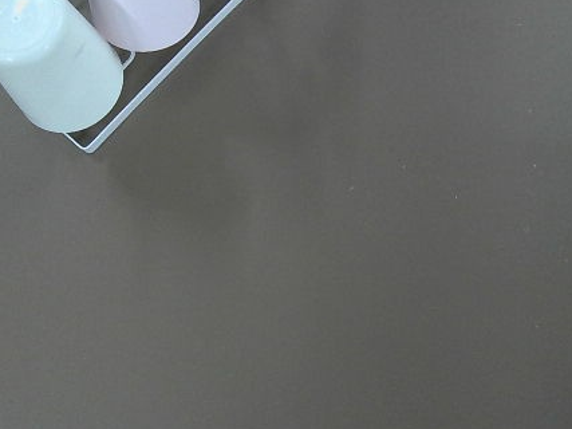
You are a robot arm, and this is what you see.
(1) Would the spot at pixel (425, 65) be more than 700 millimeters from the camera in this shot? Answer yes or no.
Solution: No
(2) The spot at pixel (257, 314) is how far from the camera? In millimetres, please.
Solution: 489 millimeters
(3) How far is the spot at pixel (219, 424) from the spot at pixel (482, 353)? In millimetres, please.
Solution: 209 millimeters
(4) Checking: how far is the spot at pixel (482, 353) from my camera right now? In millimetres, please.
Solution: 485 millimeters
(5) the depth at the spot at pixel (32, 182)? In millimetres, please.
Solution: 502 millimeters
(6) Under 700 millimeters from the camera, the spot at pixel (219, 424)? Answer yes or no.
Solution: Yes
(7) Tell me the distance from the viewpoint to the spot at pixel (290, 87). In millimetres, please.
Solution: 514 millimeters
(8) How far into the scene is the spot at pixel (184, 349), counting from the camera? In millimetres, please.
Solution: 485 millimeters
